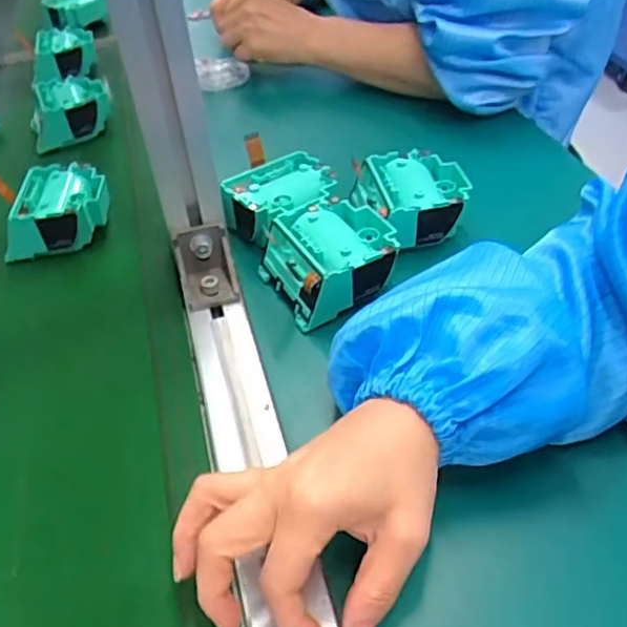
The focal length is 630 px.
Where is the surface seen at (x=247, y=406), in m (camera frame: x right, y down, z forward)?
(-0.038, 0.054, 0.363)

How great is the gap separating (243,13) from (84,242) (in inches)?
12.55

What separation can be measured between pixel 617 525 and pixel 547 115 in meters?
0.459

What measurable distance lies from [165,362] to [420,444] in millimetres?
190

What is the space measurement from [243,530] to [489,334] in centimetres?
14.0

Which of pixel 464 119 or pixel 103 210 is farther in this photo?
pixel 464 119

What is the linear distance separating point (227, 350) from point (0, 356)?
152 millimetres

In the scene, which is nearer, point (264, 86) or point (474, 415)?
point (474, 415)

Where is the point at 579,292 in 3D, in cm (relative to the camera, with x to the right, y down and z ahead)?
(13.2, -1.0, 31.9)

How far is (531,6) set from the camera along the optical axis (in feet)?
1.686

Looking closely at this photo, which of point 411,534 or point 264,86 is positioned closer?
point 411,534

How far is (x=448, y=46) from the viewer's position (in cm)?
53.3

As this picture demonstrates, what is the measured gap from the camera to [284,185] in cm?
45.6

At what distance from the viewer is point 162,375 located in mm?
392

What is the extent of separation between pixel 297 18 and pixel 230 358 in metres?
0.415

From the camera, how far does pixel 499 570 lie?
0.292m

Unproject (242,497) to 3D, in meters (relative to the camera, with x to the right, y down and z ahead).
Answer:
(-0.031, 0.081, 0.275)

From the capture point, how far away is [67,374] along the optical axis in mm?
399

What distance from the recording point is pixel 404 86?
61.1 cm

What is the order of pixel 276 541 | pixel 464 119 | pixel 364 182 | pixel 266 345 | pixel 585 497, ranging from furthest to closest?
pixel 464 119
pixel 364 182
pixel 266 345
pixel 585 497
pixel 276 541

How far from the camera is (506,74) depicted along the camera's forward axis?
0.545m

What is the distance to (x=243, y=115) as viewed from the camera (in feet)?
2.092

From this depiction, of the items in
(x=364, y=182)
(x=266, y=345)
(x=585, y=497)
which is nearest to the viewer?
(x=585, y=497)
